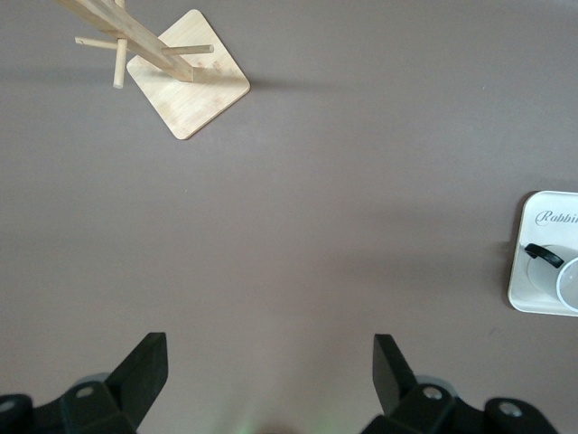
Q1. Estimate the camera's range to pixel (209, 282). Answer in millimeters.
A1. 664 mm

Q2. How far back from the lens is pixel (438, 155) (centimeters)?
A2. 60.5 cm

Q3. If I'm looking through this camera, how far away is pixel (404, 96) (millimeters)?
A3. 592 mm

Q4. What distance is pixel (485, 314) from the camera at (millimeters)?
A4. 646 mm

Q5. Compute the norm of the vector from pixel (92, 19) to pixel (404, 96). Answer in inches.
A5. 18.2 in

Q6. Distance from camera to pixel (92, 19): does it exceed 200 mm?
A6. yes

